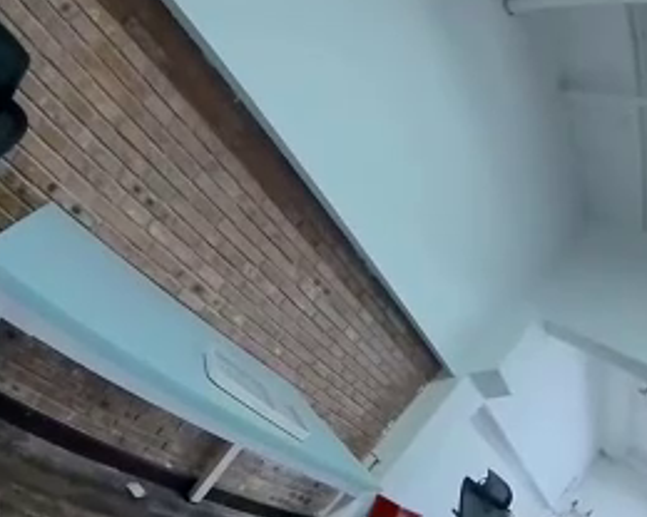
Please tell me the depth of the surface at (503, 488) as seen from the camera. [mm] It's roughly 1813 mm from the lens.
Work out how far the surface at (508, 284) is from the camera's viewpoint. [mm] Roughly 2350 mm.
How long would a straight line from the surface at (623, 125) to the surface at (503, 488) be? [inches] Straight line: 97.8 in.
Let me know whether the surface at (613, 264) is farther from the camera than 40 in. Yes.
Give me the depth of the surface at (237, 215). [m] Depth: 1.586 m.
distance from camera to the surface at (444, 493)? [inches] Its depth is about 111.1 in.
